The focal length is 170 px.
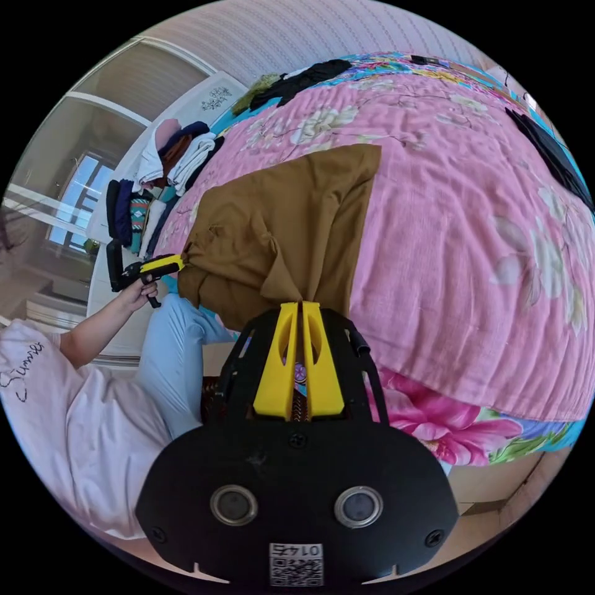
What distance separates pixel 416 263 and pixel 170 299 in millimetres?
569

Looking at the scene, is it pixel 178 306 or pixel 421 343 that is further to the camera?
pixel 178 306

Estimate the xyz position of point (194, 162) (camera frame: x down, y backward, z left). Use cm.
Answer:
(-60.6, -51.7, 45.2)

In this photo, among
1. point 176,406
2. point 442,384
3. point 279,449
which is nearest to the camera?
point 279,449

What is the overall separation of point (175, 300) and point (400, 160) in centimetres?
59.0

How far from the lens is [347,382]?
66 millimetres

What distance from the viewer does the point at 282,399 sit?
6.1cm

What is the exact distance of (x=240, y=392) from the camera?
6.2cm

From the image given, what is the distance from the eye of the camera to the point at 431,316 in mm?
121

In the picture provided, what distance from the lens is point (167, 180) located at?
52.5 centimetres

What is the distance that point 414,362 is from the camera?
0.13 metres

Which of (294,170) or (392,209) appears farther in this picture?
(294,170)

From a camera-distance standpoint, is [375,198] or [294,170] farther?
[294,170]

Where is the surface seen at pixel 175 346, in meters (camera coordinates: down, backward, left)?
(0.107, -0.358, 0.305)

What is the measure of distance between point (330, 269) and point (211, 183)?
50.4 centimetres

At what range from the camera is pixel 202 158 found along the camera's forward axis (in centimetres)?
52.2

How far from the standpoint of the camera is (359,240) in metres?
0.15

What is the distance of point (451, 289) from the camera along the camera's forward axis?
11.0 cm

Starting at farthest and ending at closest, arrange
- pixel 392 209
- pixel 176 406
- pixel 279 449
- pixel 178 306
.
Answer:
1. pixel 178 306
2. pixel 176 406
3. pixel 392 209
4. pixel 279 449

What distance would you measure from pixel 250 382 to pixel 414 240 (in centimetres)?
16.9

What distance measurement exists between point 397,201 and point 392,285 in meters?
0.09

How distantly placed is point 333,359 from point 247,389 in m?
0.04

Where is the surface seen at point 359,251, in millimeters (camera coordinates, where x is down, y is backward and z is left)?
(-50, -157, -57)
